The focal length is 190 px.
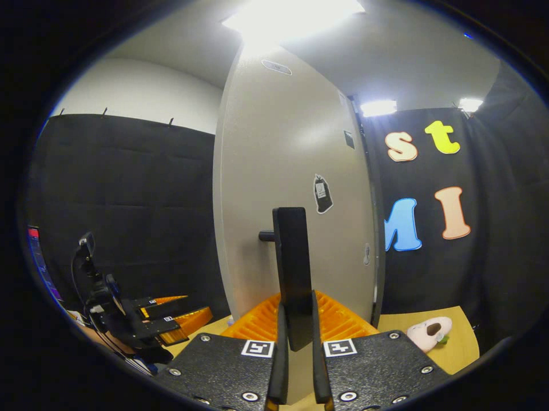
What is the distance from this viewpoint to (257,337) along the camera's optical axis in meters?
0.07

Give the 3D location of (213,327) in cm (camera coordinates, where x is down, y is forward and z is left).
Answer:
(66.1, 66.6, 32.7)

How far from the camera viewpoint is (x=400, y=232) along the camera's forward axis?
2.306 feet

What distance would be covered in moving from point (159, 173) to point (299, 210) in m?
1.11

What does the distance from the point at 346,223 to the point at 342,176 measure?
8.2 centimetres

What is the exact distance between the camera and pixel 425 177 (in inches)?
26.25

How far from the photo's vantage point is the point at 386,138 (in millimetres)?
832

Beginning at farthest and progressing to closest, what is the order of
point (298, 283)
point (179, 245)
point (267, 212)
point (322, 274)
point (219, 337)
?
point (179, 245), point (322, 274), point (267, 212), point (298, 283), point (219, 337)

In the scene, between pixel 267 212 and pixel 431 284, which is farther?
pixel 431 284

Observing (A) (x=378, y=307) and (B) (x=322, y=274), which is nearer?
(B) (x=322, y=274)

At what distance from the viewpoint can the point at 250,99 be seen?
0.485 ft

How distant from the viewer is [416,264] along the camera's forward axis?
0.62 metres

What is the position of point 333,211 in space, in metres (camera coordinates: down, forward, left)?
(0.009, 0.227, -0.075)

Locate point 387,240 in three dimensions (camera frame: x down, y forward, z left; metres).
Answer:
(0.190, 0.735, -0.532)

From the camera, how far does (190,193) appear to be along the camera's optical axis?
3.465 ft

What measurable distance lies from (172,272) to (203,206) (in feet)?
1.64

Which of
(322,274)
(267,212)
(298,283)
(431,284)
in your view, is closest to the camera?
(298,283)

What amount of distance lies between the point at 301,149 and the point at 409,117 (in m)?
1.09

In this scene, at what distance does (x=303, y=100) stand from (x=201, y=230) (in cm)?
103.5

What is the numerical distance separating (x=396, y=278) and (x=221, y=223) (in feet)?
2.96

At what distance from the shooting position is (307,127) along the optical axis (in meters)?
0.21

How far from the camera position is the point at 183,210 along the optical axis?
1.01 m
